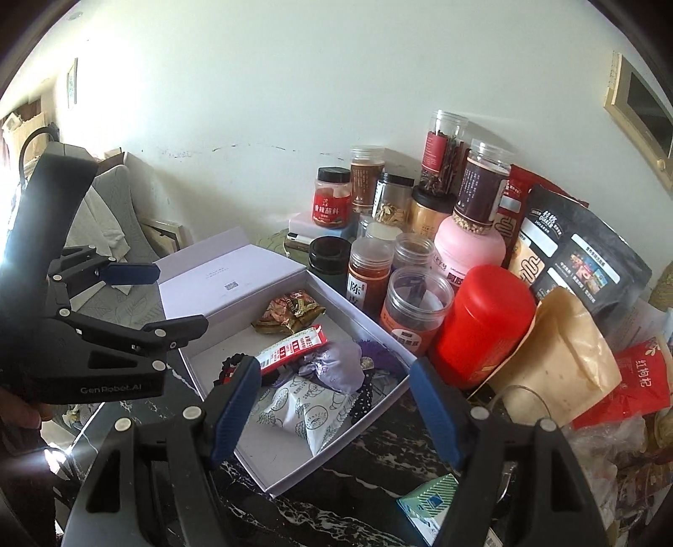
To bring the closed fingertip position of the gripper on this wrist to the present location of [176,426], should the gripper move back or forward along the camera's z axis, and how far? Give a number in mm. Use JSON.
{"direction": "back", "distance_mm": 67}

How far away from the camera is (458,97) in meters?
0.297

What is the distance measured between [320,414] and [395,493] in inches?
5.26

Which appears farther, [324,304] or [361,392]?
[324,304]

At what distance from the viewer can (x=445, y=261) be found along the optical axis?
33.3 cm

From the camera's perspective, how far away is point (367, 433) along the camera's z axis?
0.277m

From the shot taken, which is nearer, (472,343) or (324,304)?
(472,343)

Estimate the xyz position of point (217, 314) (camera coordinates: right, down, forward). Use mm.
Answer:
(-159, 32, 324)

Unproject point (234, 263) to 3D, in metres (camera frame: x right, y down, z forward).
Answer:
(-0.189, -0.052, 0.458)

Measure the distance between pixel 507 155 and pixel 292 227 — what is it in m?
0.416

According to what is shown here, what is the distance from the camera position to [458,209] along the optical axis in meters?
0.308

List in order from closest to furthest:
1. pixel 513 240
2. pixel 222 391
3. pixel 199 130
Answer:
pixel 222 391 < pixel 513 240 < pixel 199 130

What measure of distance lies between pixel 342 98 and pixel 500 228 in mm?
361

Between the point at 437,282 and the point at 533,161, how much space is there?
28.6cm

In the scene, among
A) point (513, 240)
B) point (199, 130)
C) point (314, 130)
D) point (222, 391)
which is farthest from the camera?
point (199, 130)

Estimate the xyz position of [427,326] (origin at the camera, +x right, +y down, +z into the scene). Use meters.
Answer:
(0.113, 0.043, 0.298)

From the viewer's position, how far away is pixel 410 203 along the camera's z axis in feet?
1.301

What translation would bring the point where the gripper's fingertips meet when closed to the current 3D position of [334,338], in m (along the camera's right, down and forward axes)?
(-0.001, 0.033, 0.246)

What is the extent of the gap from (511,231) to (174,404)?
1.877 ft

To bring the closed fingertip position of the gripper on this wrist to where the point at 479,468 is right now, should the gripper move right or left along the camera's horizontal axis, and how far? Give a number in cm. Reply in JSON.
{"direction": "right", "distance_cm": 3.8}

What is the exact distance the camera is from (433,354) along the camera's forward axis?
33.2 centimetres

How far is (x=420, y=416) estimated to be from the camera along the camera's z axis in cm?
29.4

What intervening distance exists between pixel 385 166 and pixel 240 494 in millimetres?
542

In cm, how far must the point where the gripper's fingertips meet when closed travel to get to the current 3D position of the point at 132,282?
18.2

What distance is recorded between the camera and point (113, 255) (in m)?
0.644

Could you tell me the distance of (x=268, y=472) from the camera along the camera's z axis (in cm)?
22.7

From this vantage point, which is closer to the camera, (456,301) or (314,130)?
(456,301)
